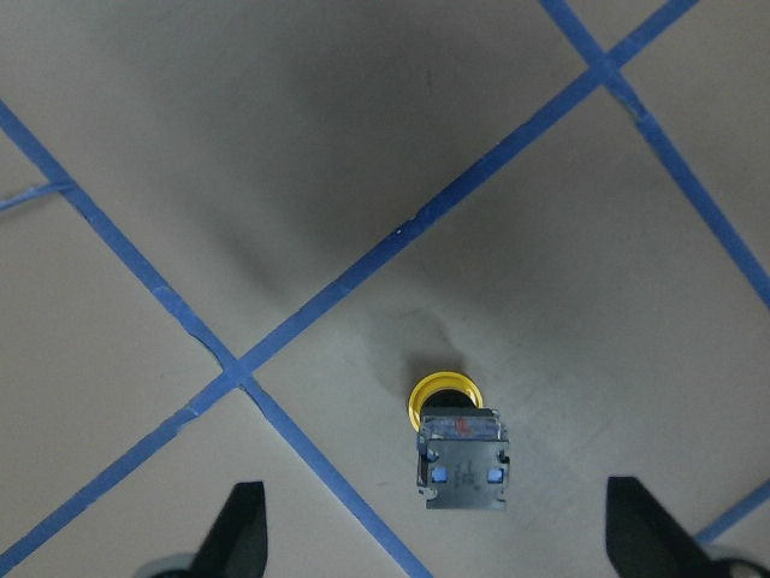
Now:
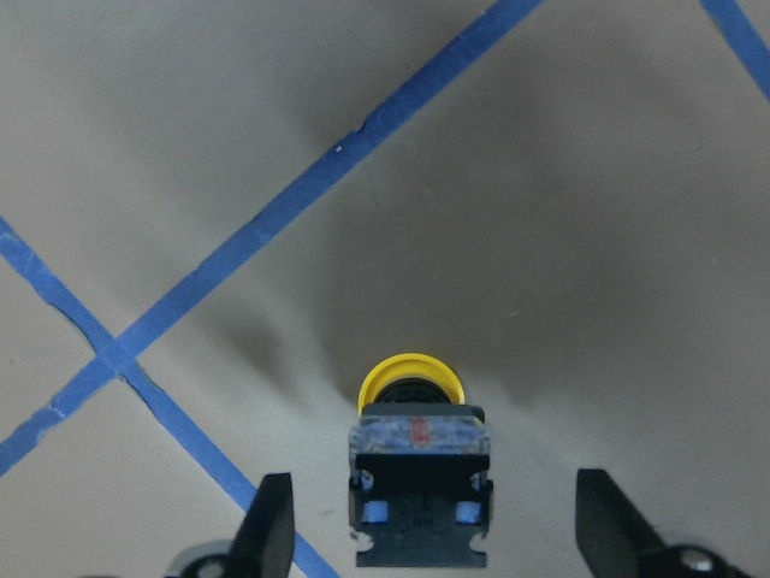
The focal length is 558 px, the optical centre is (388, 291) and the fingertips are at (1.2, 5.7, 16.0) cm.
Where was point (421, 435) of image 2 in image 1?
[464, 428]
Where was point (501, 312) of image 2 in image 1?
[507, 344]
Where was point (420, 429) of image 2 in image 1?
[463, 424]
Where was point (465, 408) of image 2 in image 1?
[488, 411]
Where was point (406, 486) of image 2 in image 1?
[457, 459]
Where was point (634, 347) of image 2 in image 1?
[598, 369]
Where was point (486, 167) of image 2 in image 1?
[499, 245]
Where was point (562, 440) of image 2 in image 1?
[549, 432]
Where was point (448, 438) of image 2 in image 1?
[481, 430]
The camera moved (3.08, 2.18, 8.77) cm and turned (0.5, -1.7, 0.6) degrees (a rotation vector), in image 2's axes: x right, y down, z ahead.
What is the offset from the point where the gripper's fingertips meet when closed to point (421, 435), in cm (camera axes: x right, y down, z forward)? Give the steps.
Match in image 1: (464, 428)
Lens distortion: small
With the camera's turn undone = (464, 428) rotated by (-0.5, 1.7, -0.6) degrees = (483, 433)
Disparity in x = 483 - 421 = 62 px
Pixels from centre = 483 - 388 = 95 px
Depth = (focal length * move right - pixels from centre * move ahead) / disparity = (558 * 3.08 - 95 * 8.77) / 62 = (1718.64 - 833.15) / 62 = 885.49 / 62 = 14.3 cm
Right of the camera = (x - centre x) * depth / focal length = (421 - 388) * 14.3 / 558 = 0.8 cm
Down from the camera = (y - centre y) * depth / focal length = (435 - 291) * 14.3 / 558 = 3.7 cm
From the fingertips = (right, down, depth) - fingertips = (0.8, 3.7, 14.3) - (1.2, 5.7, 16.0) = (-0.4, -2.0, -1.7) cm
Would closing now pinch that exact spot? no
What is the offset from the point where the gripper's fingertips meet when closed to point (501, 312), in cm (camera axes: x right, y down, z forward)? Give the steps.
Match in image 1: (507, 344)
Lens distortion: small
With the camera's turn undone = (507, 344) rotated by (-0.5, 1.7, -0.6) degrees = (525, 348)
Disparity in y = 348 - 312 = 36 px
Pixels from centre = 348 - 291 = 57 px
Depth = (focal length * move down - pixels from centre * move ahead) / disparity = (558 * 2.18 - 57 * 8.77) / 36 = (1216.44 - 499.89) / 36 = 716.55 / 36 = 19.9 cm
Right of the camera = (x - centre x) * depth / focal length = (501 - 388) * 19.9 / 558 = 4.0 cm
Down from the camera = (y - centre y) * depth / focal length = (312 - 291) * 19.9 / 558 = 0.7 cm
From the fingertips = (right, down, depth) - fingertips = (4.0, 0.7, 19.9) - (1.2, 5.7, 16.0) = (2.8, -5.0, 3.9) cm
Would closing now pinch that exact spot? no
